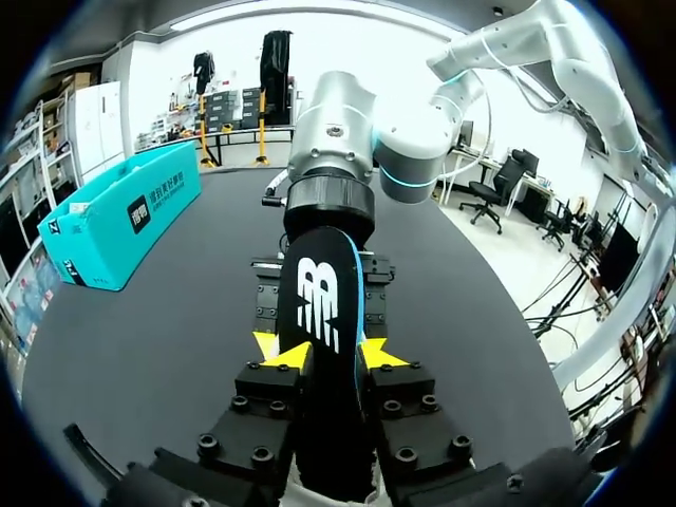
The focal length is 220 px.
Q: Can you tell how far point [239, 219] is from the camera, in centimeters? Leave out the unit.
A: 43.4
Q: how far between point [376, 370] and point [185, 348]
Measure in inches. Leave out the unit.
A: 9.3
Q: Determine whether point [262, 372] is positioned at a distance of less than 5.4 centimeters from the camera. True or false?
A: False.
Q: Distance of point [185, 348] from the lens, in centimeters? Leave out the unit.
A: 20.5
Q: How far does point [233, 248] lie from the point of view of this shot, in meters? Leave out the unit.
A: 0.358
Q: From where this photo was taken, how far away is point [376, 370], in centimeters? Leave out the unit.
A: 8.3
